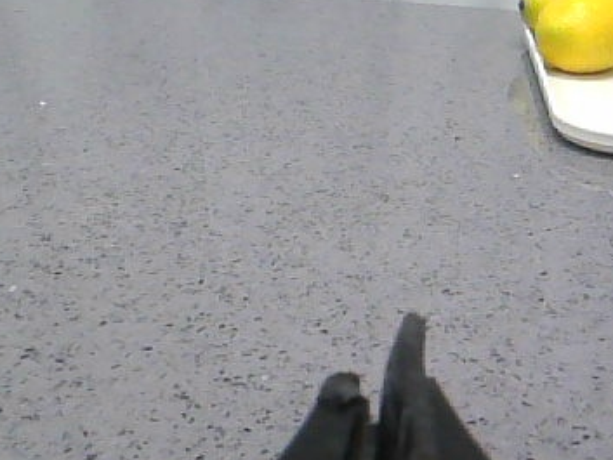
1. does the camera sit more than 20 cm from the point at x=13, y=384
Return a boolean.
True
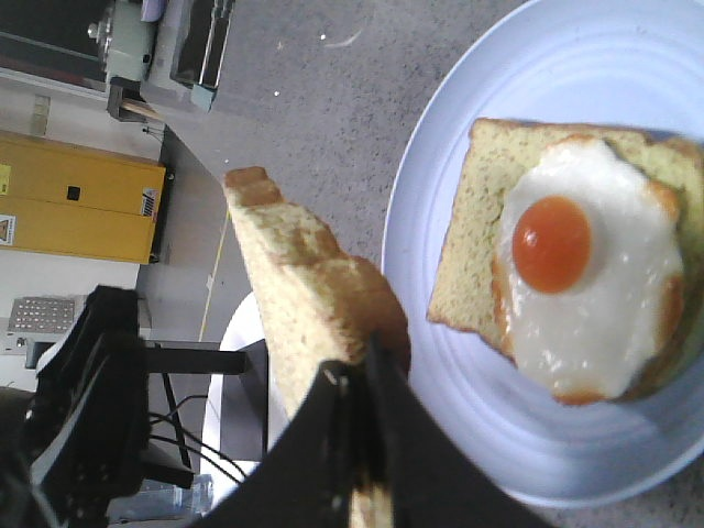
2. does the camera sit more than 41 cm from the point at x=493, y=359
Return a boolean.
False
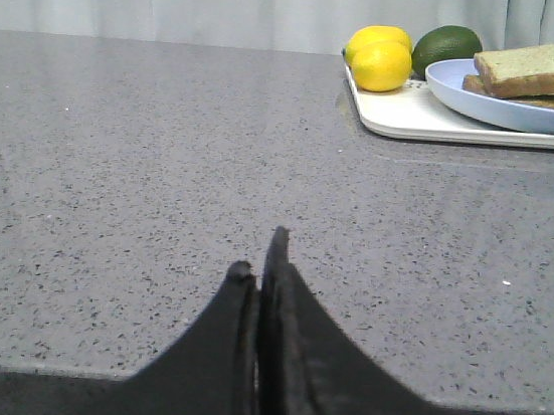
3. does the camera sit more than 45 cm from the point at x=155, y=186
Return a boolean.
False
